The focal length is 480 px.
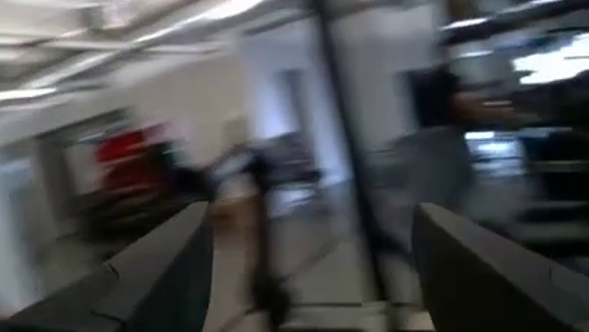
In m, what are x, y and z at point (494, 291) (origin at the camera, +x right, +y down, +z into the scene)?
(0.031, 0.019, 0.077)

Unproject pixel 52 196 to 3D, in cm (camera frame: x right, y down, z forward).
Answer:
(-260.9, 32.2, 502.2)

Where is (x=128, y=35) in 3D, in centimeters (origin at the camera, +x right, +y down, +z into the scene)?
(-169.3, -132.6, 471.8)

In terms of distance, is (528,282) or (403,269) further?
(403,269)

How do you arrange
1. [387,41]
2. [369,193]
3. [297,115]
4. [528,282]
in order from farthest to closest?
[297,115], [387,41], [369,193], [528,282]

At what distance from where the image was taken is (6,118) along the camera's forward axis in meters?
4.820

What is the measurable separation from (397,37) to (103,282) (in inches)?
201.61

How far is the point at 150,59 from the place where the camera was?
5.259 m

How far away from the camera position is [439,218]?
9.8cm

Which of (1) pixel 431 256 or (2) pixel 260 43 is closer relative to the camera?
(1) pixel 431 256

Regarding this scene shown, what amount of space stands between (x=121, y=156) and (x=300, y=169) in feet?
6.632

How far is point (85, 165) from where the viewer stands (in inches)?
202.13

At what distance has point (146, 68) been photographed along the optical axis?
5.249m

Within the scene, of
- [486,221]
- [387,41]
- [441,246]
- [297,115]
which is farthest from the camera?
[297,115]

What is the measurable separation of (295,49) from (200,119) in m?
1.399

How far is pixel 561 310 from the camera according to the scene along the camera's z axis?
0.209 feet

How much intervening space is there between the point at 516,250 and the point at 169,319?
5.8cm

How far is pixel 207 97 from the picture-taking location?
5357 mm

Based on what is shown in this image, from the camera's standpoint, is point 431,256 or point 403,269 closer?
point 431,256

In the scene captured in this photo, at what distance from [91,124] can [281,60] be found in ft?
7.399

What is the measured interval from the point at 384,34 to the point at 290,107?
1.371m

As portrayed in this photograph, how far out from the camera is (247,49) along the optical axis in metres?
5.463

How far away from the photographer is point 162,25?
4727mm
